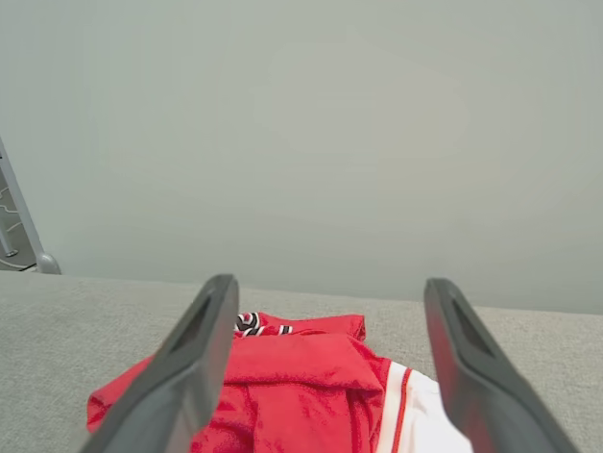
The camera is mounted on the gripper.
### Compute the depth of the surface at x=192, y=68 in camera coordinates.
606mm.

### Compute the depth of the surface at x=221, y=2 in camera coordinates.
557mm.

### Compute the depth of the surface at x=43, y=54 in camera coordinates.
679mm.

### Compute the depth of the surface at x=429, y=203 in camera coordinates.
565mm.

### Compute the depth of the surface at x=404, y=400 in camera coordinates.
274mm.

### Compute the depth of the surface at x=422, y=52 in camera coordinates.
502mm.

